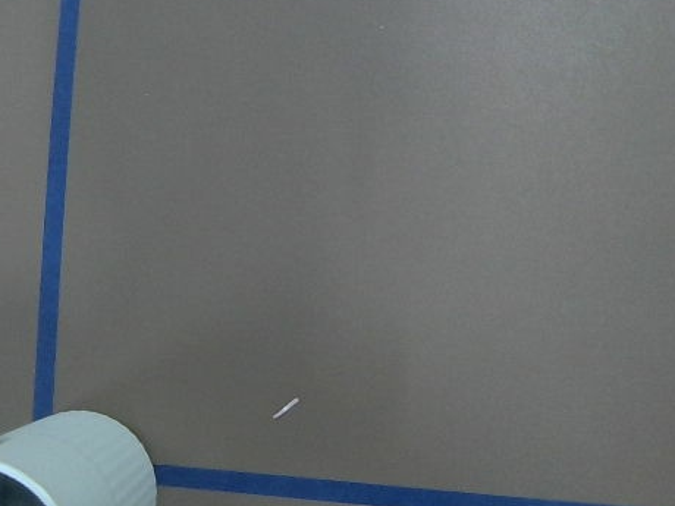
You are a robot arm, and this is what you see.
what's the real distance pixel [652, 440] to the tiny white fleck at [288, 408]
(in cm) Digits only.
16.6
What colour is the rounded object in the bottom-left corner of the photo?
Pale grey-white
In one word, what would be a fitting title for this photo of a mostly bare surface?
Emptiness
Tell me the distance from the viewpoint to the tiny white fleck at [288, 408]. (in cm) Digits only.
32.4
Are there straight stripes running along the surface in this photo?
Yes, straight stripes run along the left side and the bottom of the surface.
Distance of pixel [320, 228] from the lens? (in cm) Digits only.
32.6
